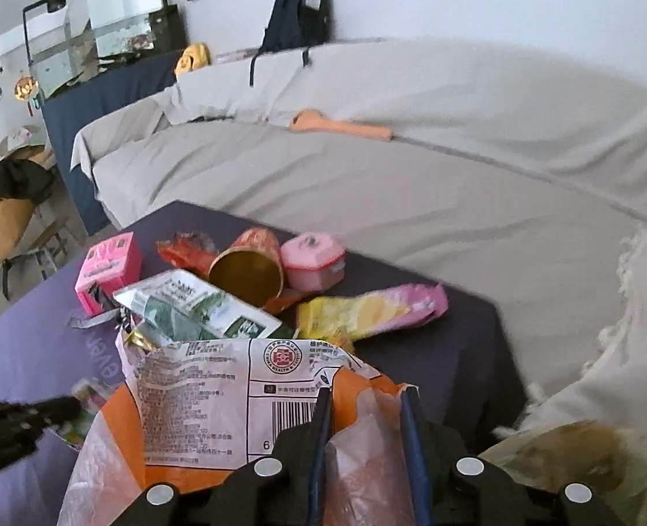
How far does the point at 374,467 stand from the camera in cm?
7.7

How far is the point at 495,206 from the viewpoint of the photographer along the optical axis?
53.3 cm

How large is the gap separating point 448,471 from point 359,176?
64.9 centimetres

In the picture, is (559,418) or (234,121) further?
(234,121)

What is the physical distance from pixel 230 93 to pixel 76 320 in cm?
135.7

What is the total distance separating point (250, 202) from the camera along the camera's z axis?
666mm

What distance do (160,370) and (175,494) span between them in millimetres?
77

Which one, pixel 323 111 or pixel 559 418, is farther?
pixel 323 111

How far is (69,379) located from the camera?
0.289m

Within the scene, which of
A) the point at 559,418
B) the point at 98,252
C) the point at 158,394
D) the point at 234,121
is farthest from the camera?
the point at 234,121

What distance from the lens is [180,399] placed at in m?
0.122

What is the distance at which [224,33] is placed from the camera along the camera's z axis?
5.375 ft

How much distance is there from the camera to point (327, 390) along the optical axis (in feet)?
0.363

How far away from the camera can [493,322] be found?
1.005ft

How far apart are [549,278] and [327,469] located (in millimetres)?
419

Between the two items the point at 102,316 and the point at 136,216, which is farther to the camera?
the point at 136,216

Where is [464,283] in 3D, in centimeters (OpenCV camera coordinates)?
(16.7, 2.2, 40.0)

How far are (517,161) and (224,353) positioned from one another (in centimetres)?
78.4

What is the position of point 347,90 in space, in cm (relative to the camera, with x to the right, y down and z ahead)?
(5.9, -53.0, 100.5)

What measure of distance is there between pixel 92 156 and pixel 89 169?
91mm

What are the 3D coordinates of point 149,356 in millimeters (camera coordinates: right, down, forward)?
(-76, 37, 137)

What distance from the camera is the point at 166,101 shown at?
1.776 meters

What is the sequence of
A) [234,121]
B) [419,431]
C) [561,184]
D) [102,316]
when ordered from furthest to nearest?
[234,121] → [561,184] → [102,316] → [419,431]
